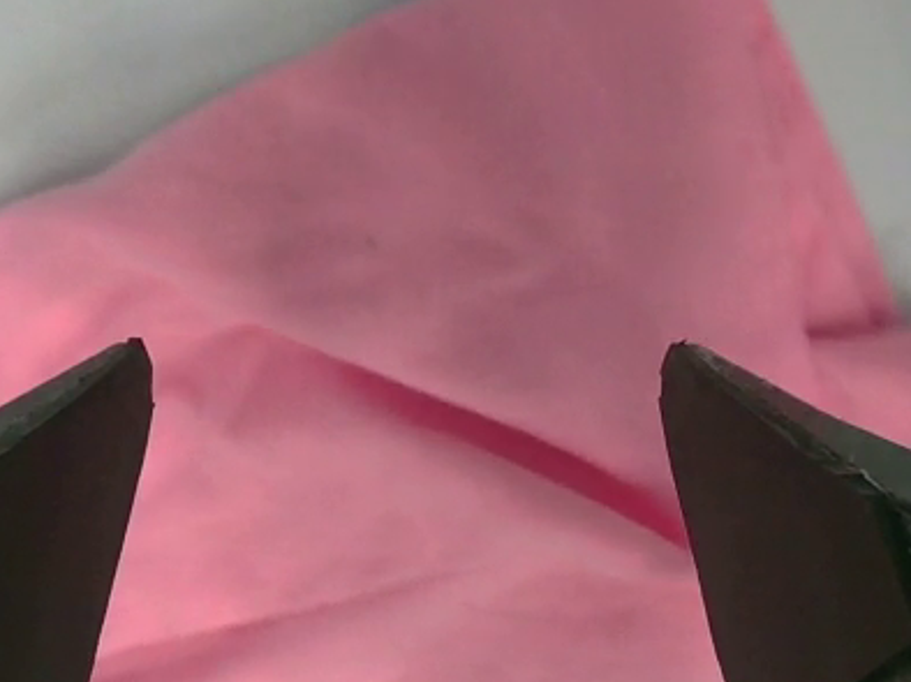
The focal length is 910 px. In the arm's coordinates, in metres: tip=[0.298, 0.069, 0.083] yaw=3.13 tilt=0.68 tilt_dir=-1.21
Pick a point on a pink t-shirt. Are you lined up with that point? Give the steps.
Pink t-shirt: at (470, 394)
Spot straight below the gripper: (473, 281)
Offset right in the image: about 0.000 m
Offset up in the image: about -0.026 m
Image right, in the arm's axes = (cos(yaw), sin(yaw)) = (cos(3.13), sin(3.13)) = (-1.000, 0.012)
Image up, in the arm's axes = (-sin(yaw), cos(yaw)) = (-0.012, -1.000)
Move = offset right * image right + offset up * image up = 0.000 * (-1.000, 0.012) + (-0.026) * (-0.012, -1.000) = (0.000, 0.026) m
Goal = tip + move = (0.298, 0.069) + (0.000, 0.026) = (0.298, 0.095) m
Length of the move = sqrt(0.000^2 + 0.026^2) = 0.026 m
Lined up (within 0.02 m)? 0.026 >= 0.02, so no
